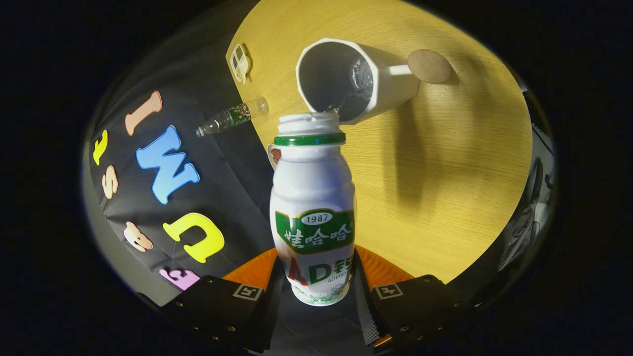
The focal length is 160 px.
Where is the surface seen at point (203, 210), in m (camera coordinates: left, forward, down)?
(0.574, 0.603, 0.171)

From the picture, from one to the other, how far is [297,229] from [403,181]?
213 mm

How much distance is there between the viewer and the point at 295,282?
101 millimetres

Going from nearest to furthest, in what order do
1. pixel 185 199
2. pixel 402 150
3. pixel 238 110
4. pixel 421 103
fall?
pixel 421 103
pixel 402 150
pixel 238 110
pixel 185 199

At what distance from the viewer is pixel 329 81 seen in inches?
5.51

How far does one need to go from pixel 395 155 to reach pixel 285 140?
7.66 inches

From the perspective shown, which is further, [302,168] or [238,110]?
[238,110]

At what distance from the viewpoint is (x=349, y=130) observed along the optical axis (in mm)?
254

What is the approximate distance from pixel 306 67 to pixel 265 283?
20.7 centimetres

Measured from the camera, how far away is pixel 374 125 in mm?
217

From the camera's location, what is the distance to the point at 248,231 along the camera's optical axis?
74.1cm

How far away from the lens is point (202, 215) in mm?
596

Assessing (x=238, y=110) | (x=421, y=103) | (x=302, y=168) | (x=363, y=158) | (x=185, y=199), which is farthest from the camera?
(x=185, y=199)

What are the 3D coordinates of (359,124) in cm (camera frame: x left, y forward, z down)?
(-6.1, 23.5, -10.2)

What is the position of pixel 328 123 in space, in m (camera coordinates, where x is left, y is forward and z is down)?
(-0.004, 0.080, -0.034)

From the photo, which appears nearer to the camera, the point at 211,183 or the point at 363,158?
the point at 363,158

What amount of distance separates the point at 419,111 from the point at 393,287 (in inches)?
8.30

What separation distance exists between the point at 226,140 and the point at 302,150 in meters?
0.750

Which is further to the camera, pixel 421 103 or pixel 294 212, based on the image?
pixel 421 103

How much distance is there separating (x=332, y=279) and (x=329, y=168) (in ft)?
0.313

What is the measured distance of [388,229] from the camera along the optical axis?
321 mm

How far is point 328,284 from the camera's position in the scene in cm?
9.9

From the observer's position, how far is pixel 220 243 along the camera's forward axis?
0.645 metres
